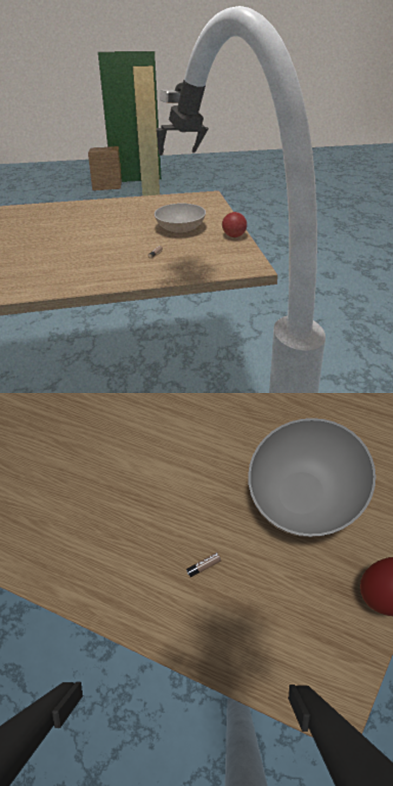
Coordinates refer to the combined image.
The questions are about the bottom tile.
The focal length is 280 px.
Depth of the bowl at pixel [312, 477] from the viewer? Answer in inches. 15.4 in.
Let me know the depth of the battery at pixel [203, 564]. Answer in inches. 15.3 in.
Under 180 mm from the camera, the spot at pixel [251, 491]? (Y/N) N.
